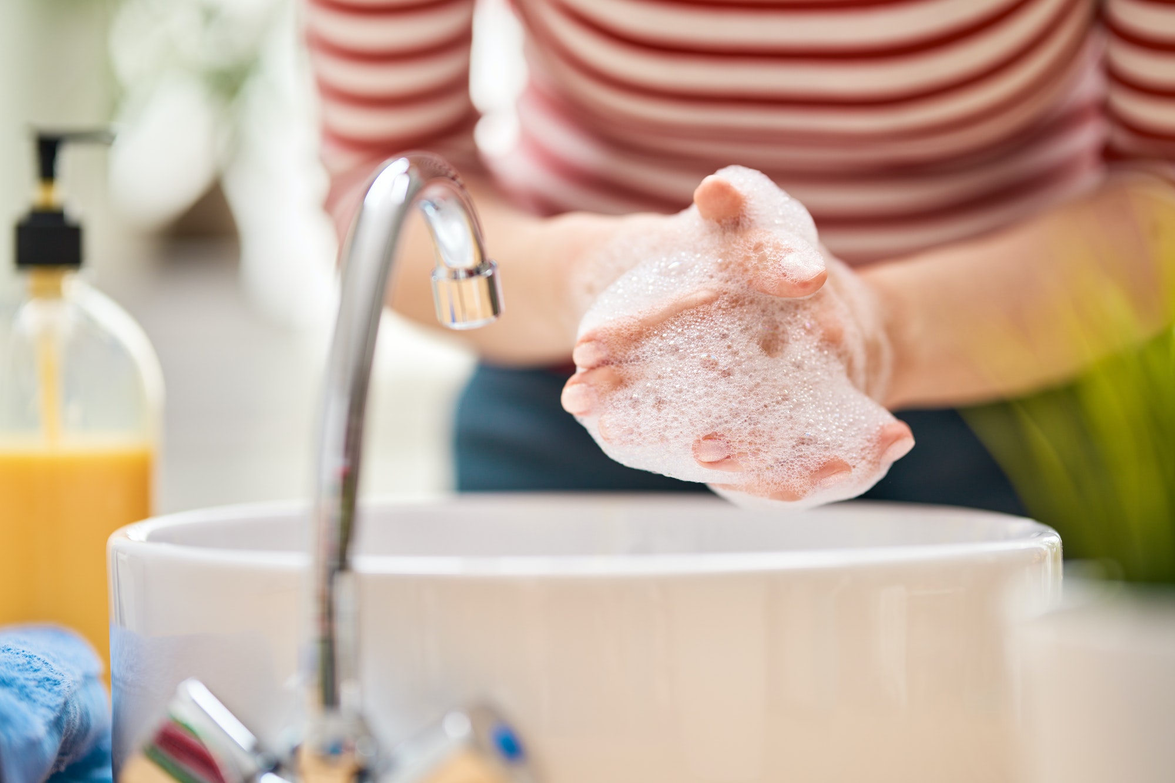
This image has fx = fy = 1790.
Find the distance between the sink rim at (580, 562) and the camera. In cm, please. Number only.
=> 76
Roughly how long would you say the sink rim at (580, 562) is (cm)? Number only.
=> 40
